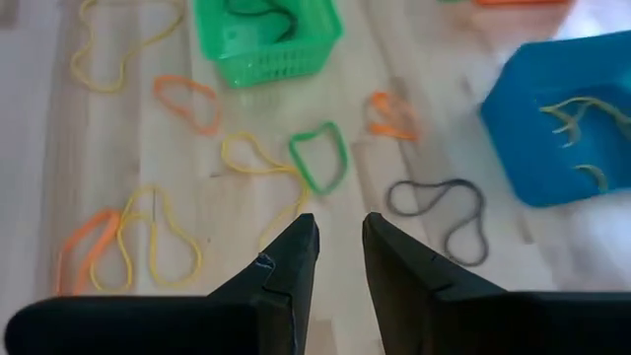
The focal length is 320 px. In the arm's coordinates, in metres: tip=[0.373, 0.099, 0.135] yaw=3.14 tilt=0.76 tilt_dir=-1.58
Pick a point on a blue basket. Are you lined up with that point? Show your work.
Blue basket: at (557, 70)
Where the gripper would land if lowered vertically: (326, 274)
Error right in the picture ~ 0.210 m
Error up in the picture ~ 0.173 m
Picture right, in the arm's axes = (cos(yaw), sin(yaw)) = (cos(3.14), sin(3.14)) = (-1.000, 0.002)
Picture up, in the arm's axes = (-sin(yaw), cos(yaw)) = (-0.002, -1.000)
Move = error right * picture right + error up * picture up = 0.210 * (-1.000, 0.002) + 0.173 * (-0.002, -1.000) = (-0.210, -0.173) m
Goal = tip + move = (0.373, 0.099) + (-0.210, -0.173) = (0.163, -0.074) m
Distance to move = sqrt((-0.210)**2 + (-0.173)**2) = 0.272 m
Lined up (within 0.02 m)? 0.272 >= 0.02, so no
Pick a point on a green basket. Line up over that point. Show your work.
Green basket: at (254, 60)
Where the gripper would land if lowered vertically: (326, 274)
Error right in the picture ~ -0.057 m
Error up in the picture ~ 0.162 m
Picture right, in the arm's axes = (cos(yaw), sin(yaw)) = (cos(3.14), sin(3.14)) = (-1.000, 0.002)
Picture up, in the arm's axes = (-sin(yaw), cos(yaw)) = (-0.002, -1.000)
Move = error right * picture right + error up * picture up = -0.057 * (-1.000, 0.002) + 0.162 * (-0.002, -1.000) = (0.057, -0.162) m
Goal = tip + move = (0.373, 0.099) + (0.057, -0.162) = (0.430, -0.063) m
Distance to move = sqrt(0.057**2 + (-0.162)**2) = 0.172 m
Lined up before the move (within 0.02 m)? 0.172 >= 0.02, so no
